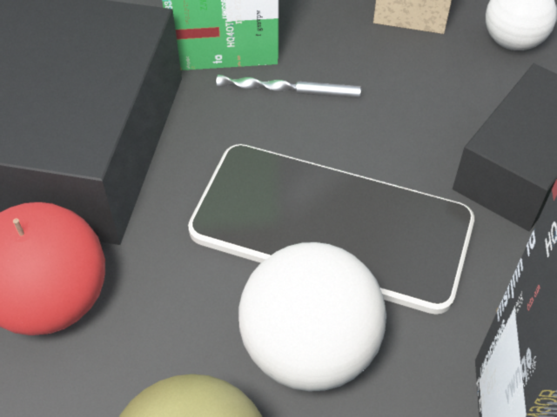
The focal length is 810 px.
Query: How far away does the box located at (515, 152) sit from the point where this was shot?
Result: About 41.9 cm from the camera.
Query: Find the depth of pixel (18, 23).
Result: Its depth is about 44.9 cm.
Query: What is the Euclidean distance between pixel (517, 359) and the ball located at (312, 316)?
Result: 8.2 cm
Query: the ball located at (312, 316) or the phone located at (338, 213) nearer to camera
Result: I'd say the ball.
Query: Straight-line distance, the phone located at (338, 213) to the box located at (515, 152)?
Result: Estimated: 9.7 cm.
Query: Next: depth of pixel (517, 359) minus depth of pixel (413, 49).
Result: -20.8 cm, approximately.
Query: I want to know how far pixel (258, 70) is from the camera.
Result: The depth is 50.8 cm.
